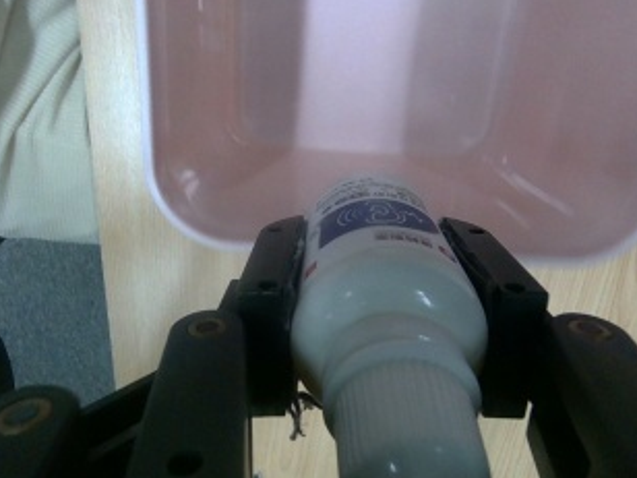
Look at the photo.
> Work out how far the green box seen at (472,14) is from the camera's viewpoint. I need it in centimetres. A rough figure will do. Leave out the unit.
no green box visible
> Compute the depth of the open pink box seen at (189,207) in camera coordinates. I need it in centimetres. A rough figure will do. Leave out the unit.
14
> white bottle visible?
yes
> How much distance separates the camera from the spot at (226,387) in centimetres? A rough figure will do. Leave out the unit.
6
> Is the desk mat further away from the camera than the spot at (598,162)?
not visible
